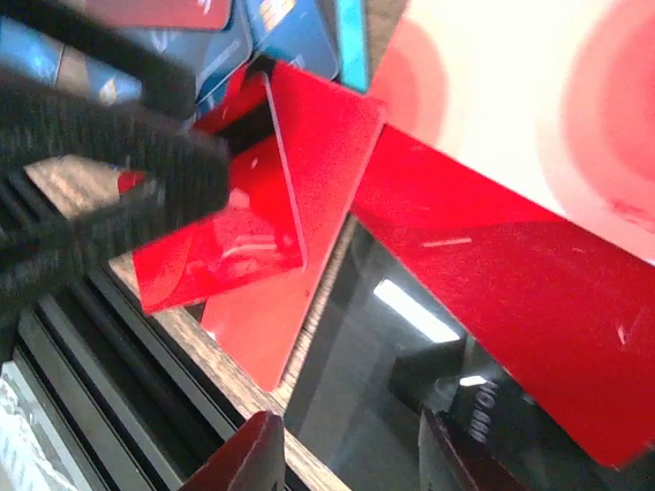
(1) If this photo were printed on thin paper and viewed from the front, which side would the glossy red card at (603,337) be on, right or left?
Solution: right
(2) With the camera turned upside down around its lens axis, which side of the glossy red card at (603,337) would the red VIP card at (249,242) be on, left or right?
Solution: right
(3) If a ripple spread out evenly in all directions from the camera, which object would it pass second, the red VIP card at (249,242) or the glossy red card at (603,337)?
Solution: the red VIP card
